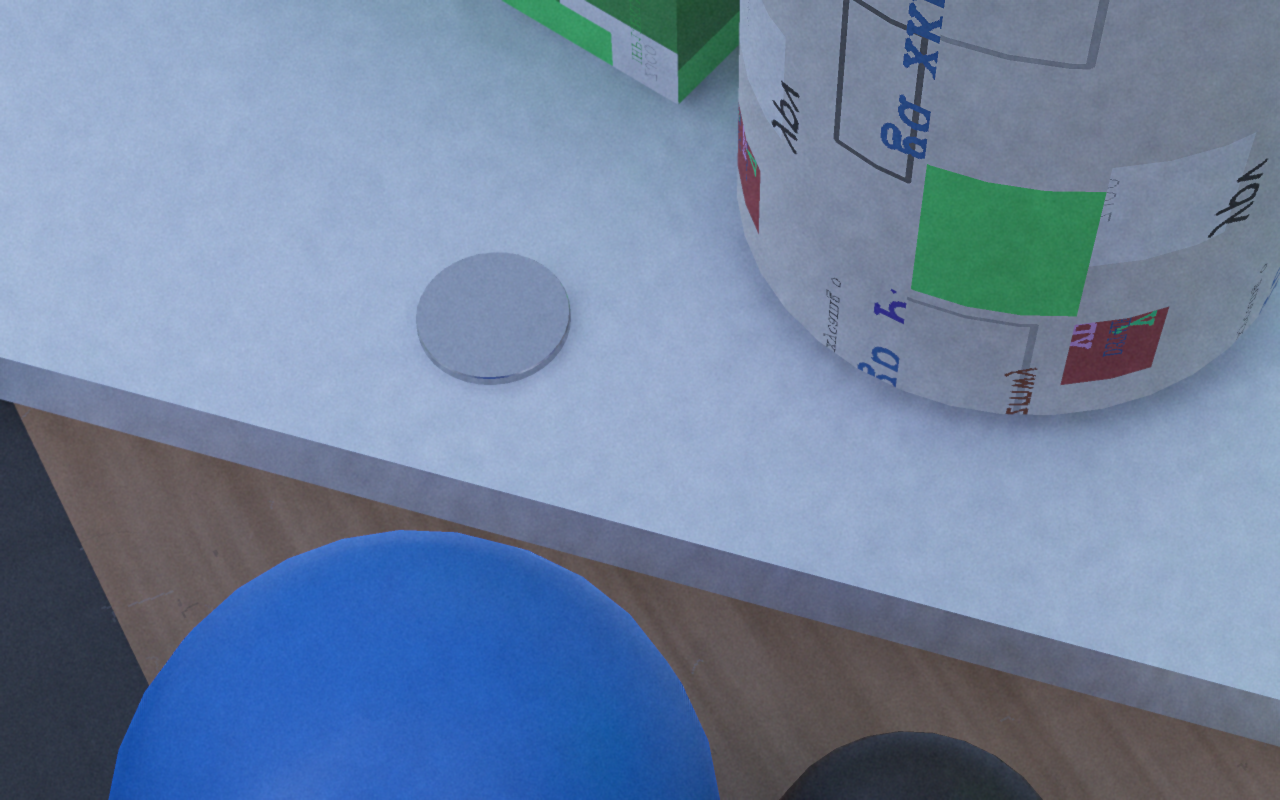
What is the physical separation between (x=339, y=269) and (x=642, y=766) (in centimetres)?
12.2

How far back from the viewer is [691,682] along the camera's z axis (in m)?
0.312

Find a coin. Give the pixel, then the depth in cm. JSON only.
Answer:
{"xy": [493, 318], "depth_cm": 32.9}

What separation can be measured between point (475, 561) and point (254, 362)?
3.52 inches

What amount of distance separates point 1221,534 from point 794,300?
68mm

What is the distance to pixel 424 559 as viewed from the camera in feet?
0.820

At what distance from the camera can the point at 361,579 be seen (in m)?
0.246

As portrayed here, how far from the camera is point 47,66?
1.184 feet

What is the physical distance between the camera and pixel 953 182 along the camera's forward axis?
0.897ft

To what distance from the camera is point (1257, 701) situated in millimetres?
296

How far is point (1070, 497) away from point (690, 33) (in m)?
0.093

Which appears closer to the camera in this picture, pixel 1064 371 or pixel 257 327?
pixel 1064 371

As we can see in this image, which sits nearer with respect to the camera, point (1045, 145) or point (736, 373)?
point (1045, 145)

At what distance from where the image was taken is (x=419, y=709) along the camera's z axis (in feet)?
0.762

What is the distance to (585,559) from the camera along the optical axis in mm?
324

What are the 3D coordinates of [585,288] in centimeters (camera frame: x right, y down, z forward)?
(-0.8, -1.7, 33.4)

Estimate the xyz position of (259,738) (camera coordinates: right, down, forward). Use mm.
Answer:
(-40, 36, 233)

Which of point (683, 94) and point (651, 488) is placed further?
point (683, 94)
